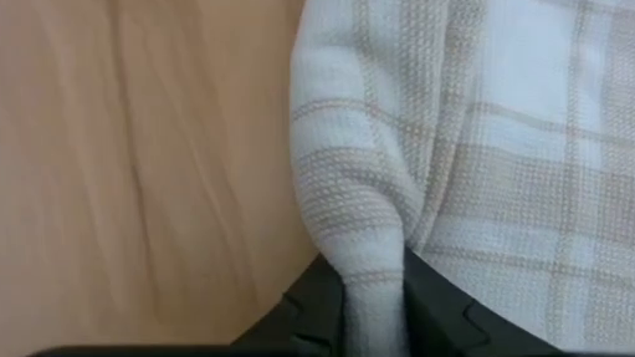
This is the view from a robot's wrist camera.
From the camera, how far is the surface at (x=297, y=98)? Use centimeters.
8.9
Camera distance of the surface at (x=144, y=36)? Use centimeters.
9.5
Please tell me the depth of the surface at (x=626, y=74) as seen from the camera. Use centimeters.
11.5
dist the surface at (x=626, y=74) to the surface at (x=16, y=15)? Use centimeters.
15.8
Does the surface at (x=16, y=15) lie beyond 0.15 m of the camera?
No.
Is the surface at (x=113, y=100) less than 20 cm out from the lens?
Yes.
